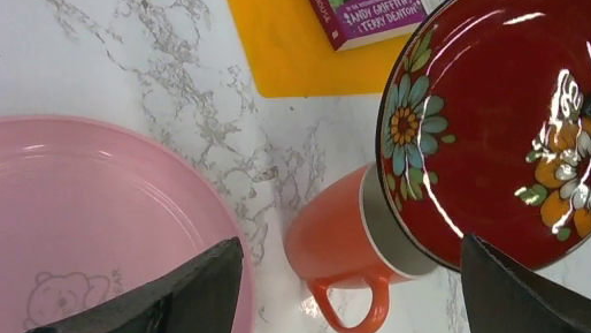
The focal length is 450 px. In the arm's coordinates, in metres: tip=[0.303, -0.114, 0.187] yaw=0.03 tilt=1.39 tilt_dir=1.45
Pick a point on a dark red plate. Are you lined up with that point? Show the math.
Dark red plate: pixel (491, 154)
Going straight down, the gripper lands at: (172, 322)
Gap right in the picture ≈ 0.103 m
Gap up in the picture ≈ 0.077 m
Picture right, in the arm's axes = (cos(yaw), sin(yaw)) = (cos(0.03), sin(0.03)) = (1.000, 0.030)
Picture up, in the arm's axes = (-sin(yaw), cos(yaw)) = (-0.030, 1.000)
Move = gap right × picture right + gap up × picture up = 0.103 × (1.000, 0.030) + 0.077 × (-0.030, 1.000) = (0.101, 0.080) m
New position = tip + move = (0.303, -0.114) + (0.101, 0.080) = (0.404, -0.034) m
Distance to move = √(0.101² + 0.080²) = 0.129 m
Lined up (within 0.02 m)? 0.129 ≥ 0.02, so no
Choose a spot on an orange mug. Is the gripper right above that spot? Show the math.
Orange mug: pixel (345, 241)
Going straight down, the gripper lands at: (172, 322)
Gap right in the picture ≈ 0.072 m
Gap up in the picture ≈ 0.046 m
Picture right, in the arm's axes = (cos(yaw), sin(yaw)) = (cos(0.03), sin(0.03)) = (1.000, 0.030)
Picture up, in the arm's axes = (-sin(yaw), cos(yaw)) = (-0.030, 1.000)
Move = gap right × picture right + gap up × picture up = 0.072 × (1.000, 0.030) + 0.046 × (-0.030, 1.000) = (0.071, 0.048) m
New position = tip + move = (0.303, -0.114) + (0.071, 0.048) = (0.374, -0.066) m
Distance to move = √(0.071² + 0.048²) = 0.086 m
Lined up (within 0.02 m)? 0.086 ≥ 0.02, so no
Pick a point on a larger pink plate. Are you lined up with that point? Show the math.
Larger pink plate: pixel (92, 211)
Going straight down, the gripper lands at: (172, 322)
Gap right in the picture ≈ -0.058 m
Gap up in the picture ≈ 0.058 m
Picture right, in the arm's axes = (cos(yaw), sin(yaw)) = (cos(0.03), sin(0.03)) = (1.000, 0.030)
Picture up, in the arm's axes = (-sin(yaw), cos(yaw)) = (-0.030, 1.000)
Move = gap right × picture right + gap up × picture up = -0.058 × (1.000, 0.030) + 0.058 × (-0.030, 1.000) = (-0.060, 0.056) m
New position = tip + move = (0.303, -0.114) + (-0.060, 0.056) = (0.243, -0.058) m
Distance to move = √((-0.060)² + 0.056²) = 0.082 m
Lined up (within 0.02 m)? 0.082 ≥ 0.02, so no
